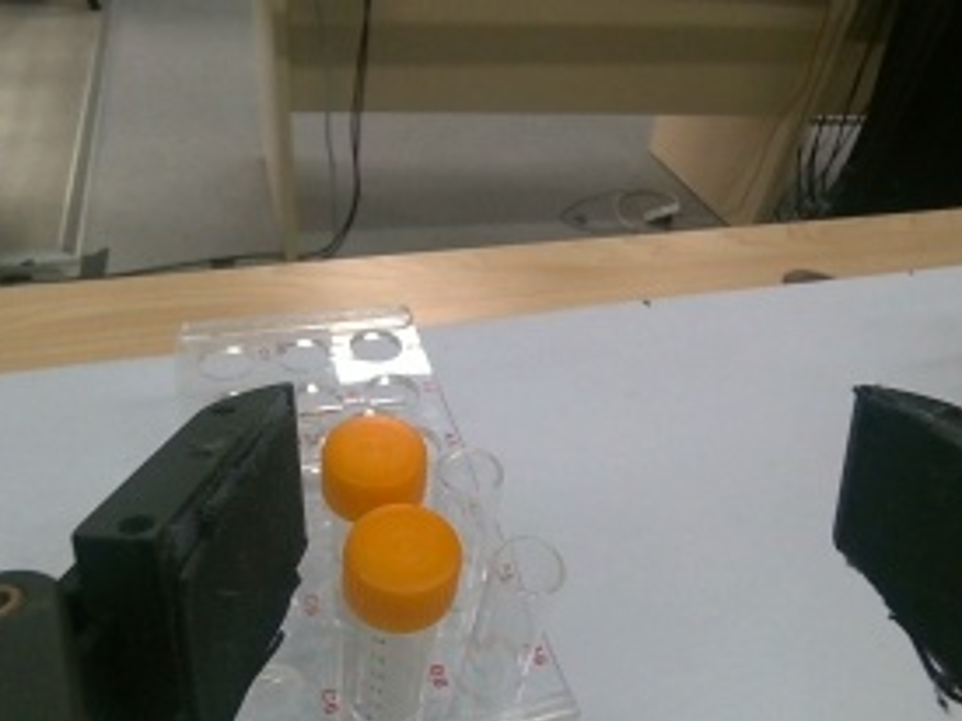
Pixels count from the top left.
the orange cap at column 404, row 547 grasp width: 2.0 cm
